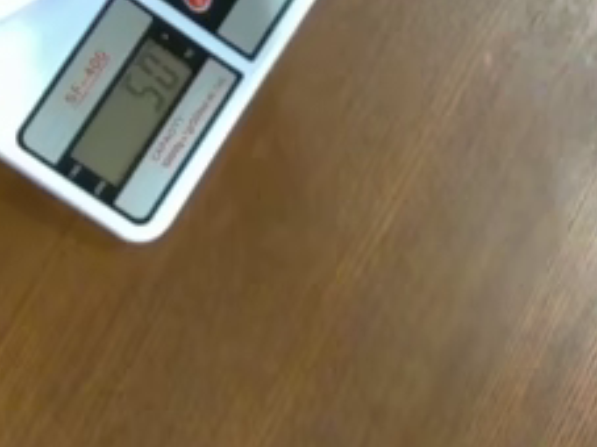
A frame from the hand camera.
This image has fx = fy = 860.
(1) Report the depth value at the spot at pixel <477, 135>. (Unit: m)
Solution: The spot at pixel <477, 135> sits about 0.349 metres away.
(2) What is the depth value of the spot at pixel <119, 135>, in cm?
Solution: Maybe 30.1 centimetres.
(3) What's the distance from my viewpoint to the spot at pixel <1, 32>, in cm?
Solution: Estimated at 29.1 centimetres.
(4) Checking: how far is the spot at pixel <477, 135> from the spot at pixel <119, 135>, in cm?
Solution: About 14.1 centimetres, straight-line.
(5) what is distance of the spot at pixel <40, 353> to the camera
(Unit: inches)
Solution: It's 11.9 inches away.
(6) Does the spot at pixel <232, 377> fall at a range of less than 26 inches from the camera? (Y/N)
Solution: Y.
